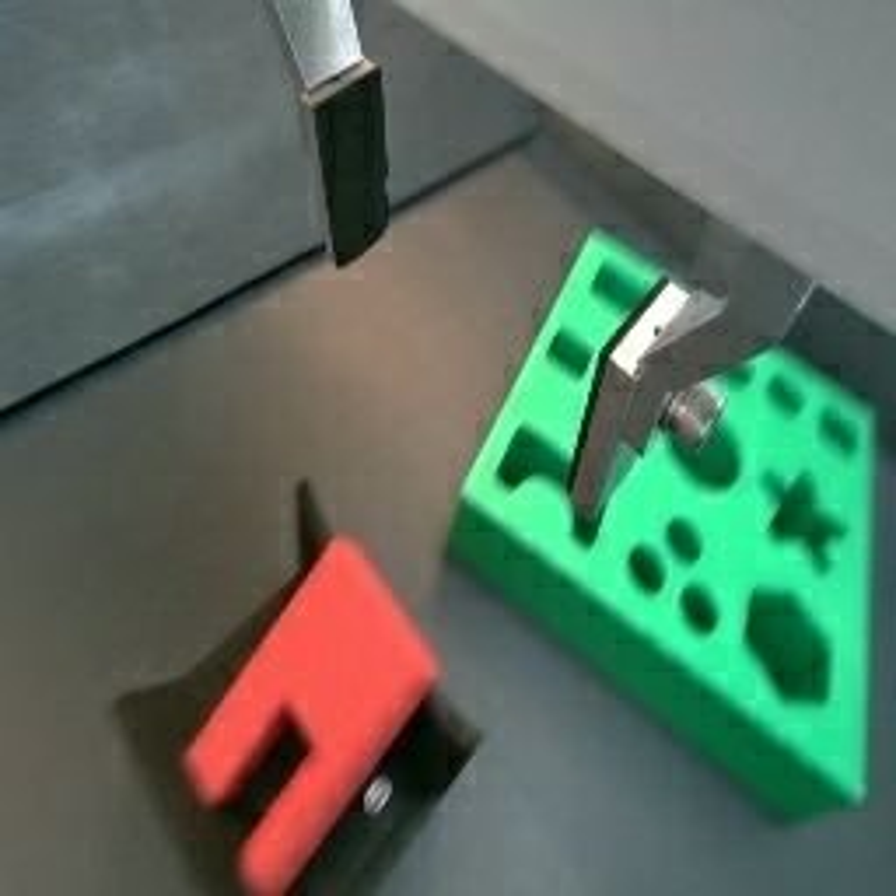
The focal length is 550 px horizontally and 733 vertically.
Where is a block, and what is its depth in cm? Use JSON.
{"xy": [722, 586], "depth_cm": 30.6}
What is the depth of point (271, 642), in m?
0.24
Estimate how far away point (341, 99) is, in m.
0.14
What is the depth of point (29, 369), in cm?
32.5
